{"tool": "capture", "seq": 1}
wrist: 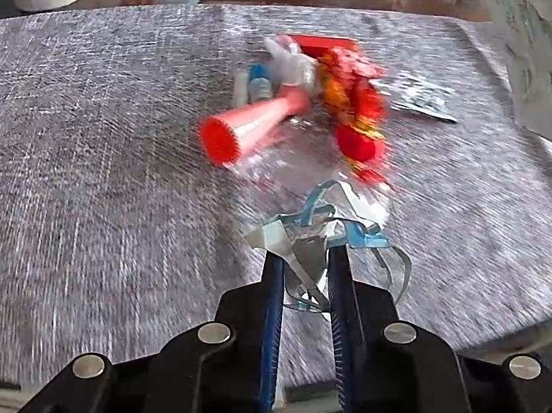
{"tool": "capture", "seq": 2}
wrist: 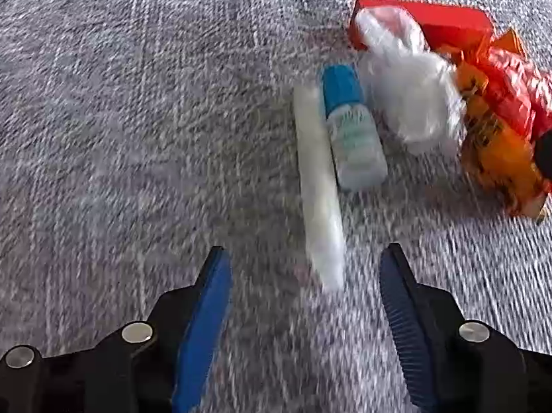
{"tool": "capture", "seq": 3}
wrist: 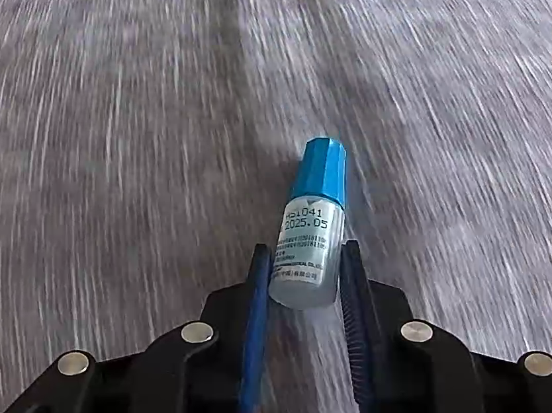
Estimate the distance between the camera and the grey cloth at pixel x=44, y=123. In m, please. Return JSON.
{"estimate_m": 0.146}
